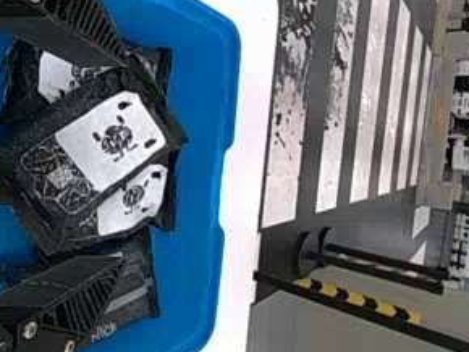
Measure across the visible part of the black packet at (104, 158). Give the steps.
Physical size ≈ 13.4 cm
Opposite edges: (15, 209), (176, 119)
Size in the image = sqrt((176 - 15)^2 + (209 - 119)^2) = 184 px
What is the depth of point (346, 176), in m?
3.077
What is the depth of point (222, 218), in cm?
47.2
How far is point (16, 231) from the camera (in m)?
0.266
